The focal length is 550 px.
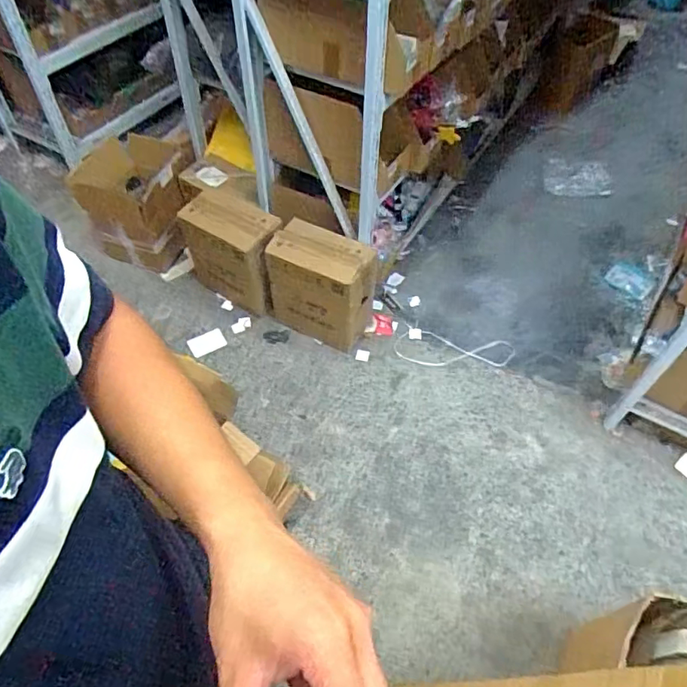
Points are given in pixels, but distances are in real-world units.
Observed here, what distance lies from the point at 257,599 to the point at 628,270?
2210 mm

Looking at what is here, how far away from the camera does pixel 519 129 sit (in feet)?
8.715

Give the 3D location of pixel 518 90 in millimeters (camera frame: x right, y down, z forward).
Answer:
(792, -1143, 2468)

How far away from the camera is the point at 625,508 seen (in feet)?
5.150

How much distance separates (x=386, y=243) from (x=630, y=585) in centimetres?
122.7

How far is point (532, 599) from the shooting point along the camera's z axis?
55.68 inches

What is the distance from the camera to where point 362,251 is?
5.495 feet

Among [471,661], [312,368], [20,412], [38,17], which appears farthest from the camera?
[38,17]

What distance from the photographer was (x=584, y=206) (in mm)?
2390

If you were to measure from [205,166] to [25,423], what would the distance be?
6.008 feet

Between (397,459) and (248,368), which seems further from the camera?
(248,368)

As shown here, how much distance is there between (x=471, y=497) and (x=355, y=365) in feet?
1.816

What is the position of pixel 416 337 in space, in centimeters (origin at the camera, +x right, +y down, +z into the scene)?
(25.0, -2.2, 187.9)

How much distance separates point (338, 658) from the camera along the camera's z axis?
0.832 feet

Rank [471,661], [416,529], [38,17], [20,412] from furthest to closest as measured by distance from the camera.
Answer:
[38,17] → [416,529] → [471,661] → [20,412]

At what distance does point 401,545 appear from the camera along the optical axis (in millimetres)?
1514

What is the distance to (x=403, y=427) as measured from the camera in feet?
5.593

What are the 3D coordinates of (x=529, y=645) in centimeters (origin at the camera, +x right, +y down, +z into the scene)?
(45.4, 73.6, 132.8)

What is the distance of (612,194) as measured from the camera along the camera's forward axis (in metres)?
2.434

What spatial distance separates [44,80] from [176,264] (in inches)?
37.44

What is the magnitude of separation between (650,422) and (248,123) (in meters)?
1.550

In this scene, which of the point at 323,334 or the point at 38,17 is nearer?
the point at 323,334
